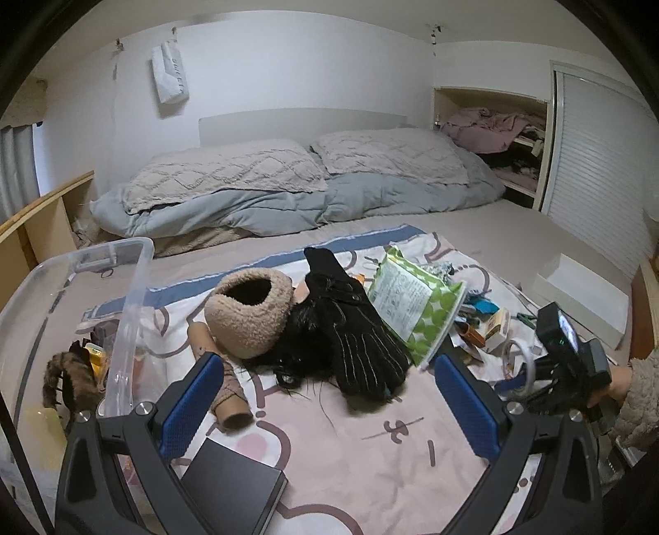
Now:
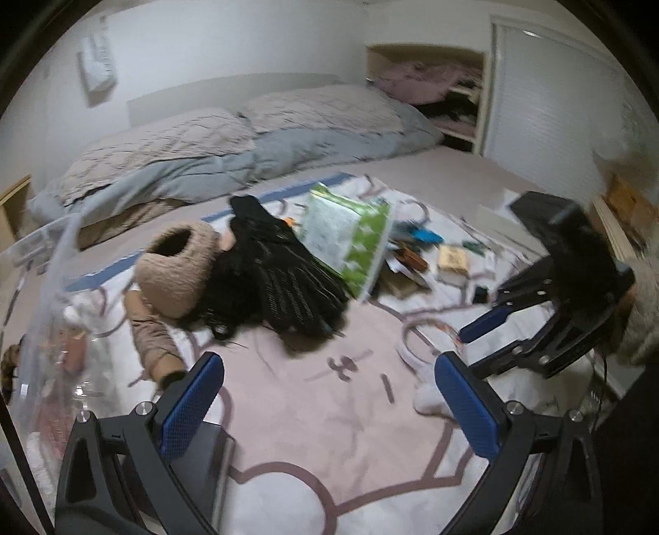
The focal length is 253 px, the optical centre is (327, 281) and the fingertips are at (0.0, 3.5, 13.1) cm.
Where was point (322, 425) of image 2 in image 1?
[370, 479]
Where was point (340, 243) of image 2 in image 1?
[410, 314]
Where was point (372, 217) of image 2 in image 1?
[443, 294]
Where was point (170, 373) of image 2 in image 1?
[234, 414]
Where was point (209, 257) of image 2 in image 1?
[285, 311]
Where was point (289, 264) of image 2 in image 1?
[362, 330]
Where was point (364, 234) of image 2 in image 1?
[433, 310]
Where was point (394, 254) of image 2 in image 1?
[457, 329]
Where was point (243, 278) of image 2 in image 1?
[315, 334]
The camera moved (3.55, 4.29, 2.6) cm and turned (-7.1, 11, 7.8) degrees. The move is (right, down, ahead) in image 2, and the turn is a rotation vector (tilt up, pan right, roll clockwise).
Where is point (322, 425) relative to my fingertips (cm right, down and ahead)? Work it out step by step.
In image 1: (370, 479)
Lens distortion: too large to triangulate
Estimated depth ≈ 22.3 cm
Right of the camera ≈ -0.5 cm
Down from the camera ≈ 14.3 cm
Offset = (right, down, depth) - fingertips = (-0.5, 14.3, 22.3) - (0.0, 3.5, 13.1) = (-0.5, 10.8, 9.2) cm
Between the fingers? no
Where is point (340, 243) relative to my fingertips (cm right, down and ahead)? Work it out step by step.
In image 1: (410, 314)
Lens distortion: small
Without the rotation = (410, 314) rotated by (7.1, -11, -7.8) degrees = (360, 274)
Disparity in y = 274 - 243 = 31 px
Pixels from centre = 274 - 281 = -7 px
Depth = (focal length × move down - pixels from centre × move ahead) / disparity = (253 × 4.29 - (-7) × 2.6) / 31 = (1085.37 - (-18.2)) / 31 = 1103.57 / 31 = 35.6 cm
Right of the camera = (x - centre x) × depth / focal length = (340 - 327) × 35.6 / 253 = 1.8 cm
Down from the camera = (y - centre y) × depth / focal length = (243 - 281) × 35.6 / 253 = -5.3 cm
Offset = (right, down, depth) - fingertips = (1.8, -5.3, 35.6) - (0.0, 3.5, 13.1) = (1.8, -8.8, 22.5) cm
Between the fingers? no
